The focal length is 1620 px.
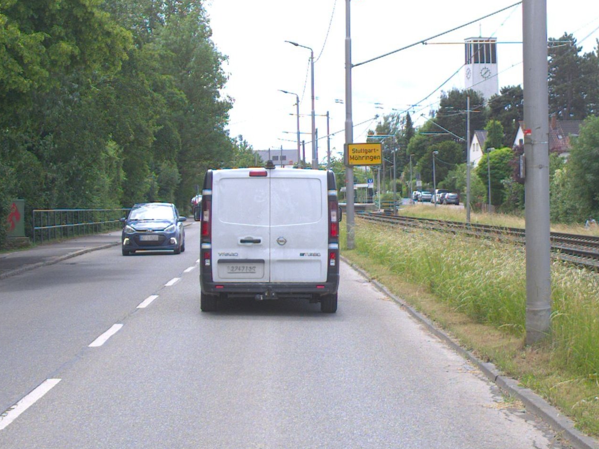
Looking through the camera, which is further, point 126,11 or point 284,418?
point 126,11

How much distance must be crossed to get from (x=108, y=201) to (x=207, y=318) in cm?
5357

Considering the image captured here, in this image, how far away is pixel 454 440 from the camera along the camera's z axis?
1066 cm

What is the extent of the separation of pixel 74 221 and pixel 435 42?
22571mm

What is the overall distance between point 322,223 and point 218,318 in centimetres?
190

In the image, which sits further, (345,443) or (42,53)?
(42,53)

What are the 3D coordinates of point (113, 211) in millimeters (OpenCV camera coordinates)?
(-8688, -617, 75773)

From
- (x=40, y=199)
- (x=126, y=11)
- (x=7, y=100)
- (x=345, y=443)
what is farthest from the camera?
(x=40, y=199)

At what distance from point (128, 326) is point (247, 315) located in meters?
2.39

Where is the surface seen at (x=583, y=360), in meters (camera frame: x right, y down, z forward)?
(2.35, 1.12, 13.49)

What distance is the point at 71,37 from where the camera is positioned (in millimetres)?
33142

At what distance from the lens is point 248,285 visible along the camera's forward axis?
2046 cm

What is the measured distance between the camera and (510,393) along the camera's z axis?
43.9ft

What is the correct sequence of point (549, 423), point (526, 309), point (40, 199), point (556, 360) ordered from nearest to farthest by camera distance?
point (549, 423) < point (556, 360) < point (526, 309) < point (40, 199)

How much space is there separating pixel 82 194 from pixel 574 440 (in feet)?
187

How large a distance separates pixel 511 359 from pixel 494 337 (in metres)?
2.66

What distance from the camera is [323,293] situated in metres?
20.4

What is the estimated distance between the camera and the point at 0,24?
30.4 meters

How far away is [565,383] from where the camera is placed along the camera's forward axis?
42.5ft

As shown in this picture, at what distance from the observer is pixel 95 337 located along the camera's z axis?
1799 centimetres

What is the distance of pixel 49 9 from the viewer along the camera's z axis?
32725mm

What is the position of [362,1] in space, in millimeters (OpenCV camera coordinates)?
(1819, -6348, 46547)

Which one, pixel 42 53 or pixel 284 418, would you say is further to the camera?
pixel 42 53
